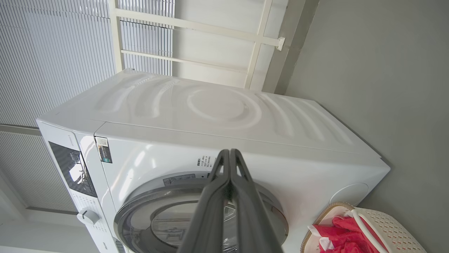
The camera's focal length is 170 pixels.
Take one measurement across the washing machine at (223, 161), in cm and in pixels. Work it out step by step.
Real size ≈ 76.4 cm
Edge pixels: (53, 161), (382, 161)
Apparent size = 382 − 53 = 329 px
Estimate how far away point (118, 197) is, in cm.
43.0
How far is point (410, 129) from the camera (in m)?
0.381
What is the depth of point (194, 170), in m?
0.386
